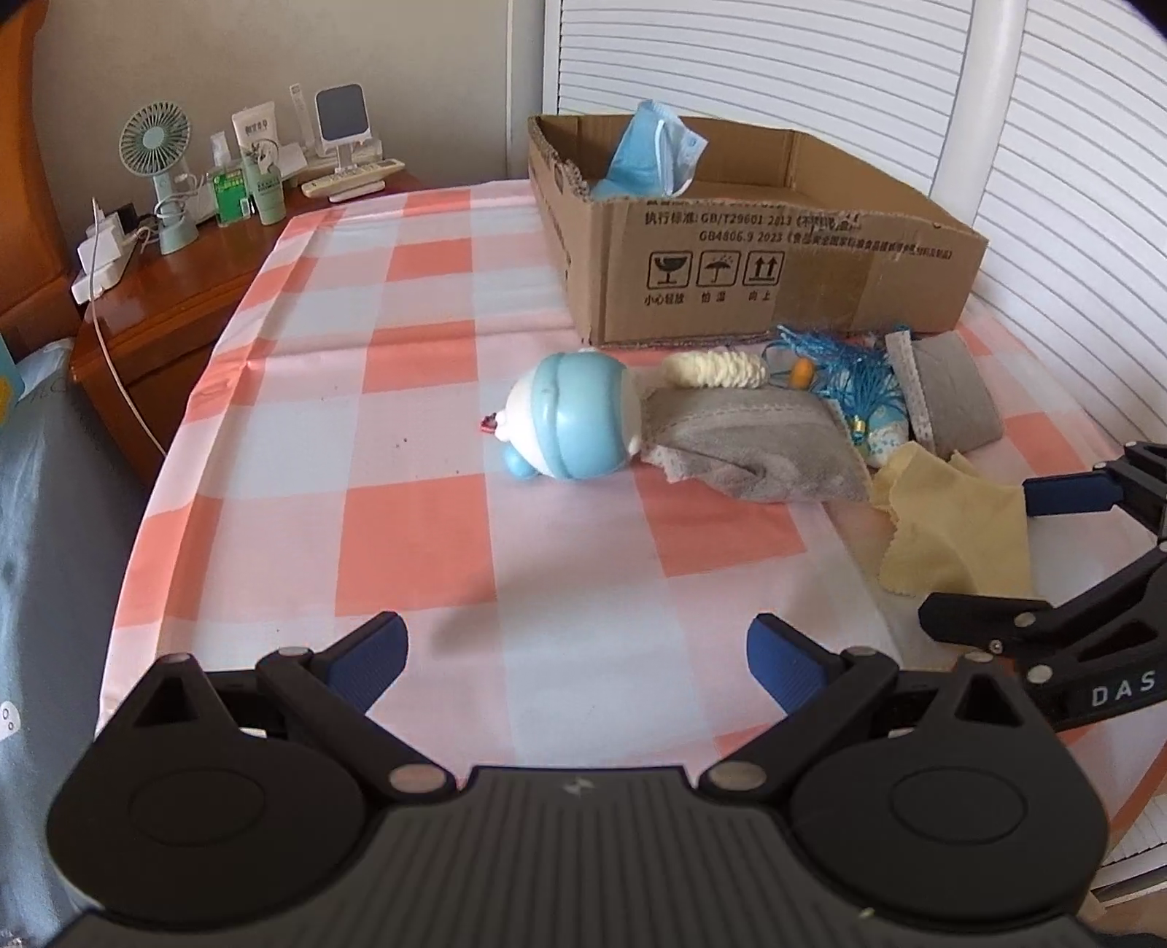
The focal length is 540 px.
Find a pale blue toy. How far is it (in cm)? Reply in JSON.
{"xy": [569, 423], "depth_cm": 17.5}
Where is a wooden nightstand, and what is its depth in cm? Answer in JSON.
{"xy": [168, 311], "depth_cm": 41.2}
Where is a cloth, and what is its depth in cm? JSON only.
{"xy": [962, 538], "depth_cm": 17.6}
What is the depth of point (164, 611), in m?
0.152
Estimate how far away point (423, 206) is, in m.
0.392
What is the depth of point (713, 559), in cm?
18.4
